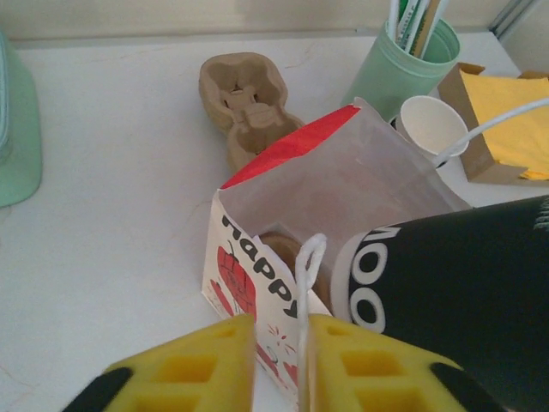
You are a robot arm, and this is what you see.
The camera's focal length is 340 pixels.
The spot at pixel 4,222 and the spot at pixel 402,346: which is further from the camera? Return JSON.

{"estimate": "spot at pixel 4,222"}

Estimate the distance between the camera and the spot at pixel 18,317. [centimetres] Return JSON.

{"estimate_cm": 35}

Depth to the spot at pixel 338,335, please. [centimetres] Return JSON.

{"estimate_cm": 8}

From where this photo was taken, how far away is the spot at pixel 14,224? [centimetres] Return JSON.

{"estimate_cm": 38}

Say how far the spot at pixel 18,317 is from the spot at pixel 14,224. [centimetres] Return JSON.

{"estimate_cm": 11}

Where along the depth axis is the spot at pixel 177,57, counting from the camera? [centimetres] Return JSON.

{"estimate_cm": 54}

